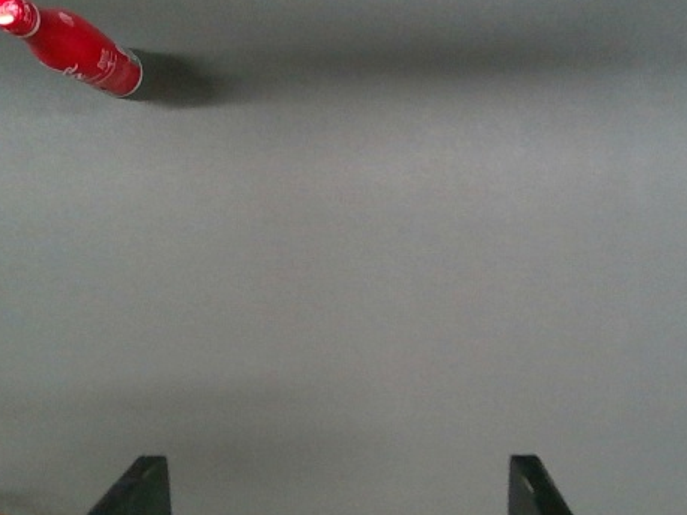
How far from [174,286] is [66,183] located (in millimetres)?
141

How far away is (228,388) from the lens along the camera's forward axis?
2.024 feet

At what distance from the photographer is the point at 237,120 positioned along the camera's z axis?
22.86 inches

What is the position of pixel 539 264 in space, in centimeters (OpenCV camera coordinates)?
(19.9, 0.7, 59.3)

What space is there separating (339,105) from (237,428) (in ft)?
1.13

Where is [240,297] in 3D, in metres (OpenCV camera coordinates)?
(-0.104, 0.040, 0.604)

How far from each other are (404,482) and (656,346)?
29.9 cm

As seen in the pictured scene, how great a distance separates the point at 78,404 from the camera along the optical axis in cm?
62.3

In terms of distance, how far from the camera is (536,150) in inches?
22.82

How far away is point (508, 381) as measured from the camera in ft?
2.00

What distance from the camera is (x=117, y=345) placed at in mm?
612

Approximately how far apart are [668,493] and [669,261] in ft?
0.83

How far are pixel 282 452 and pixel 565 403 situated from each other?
301mm

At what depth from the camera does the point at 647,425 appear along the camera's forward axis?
61.5 centimetres

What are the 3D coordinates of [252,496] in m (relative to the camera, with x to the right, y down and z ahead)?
(-0.096, 0.252, 0.631)

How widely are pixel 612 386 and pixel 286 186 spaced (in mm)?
395

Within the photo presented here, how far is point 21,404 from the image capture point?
62.4 centimetres

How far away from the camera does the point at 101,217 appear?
59.6 cm
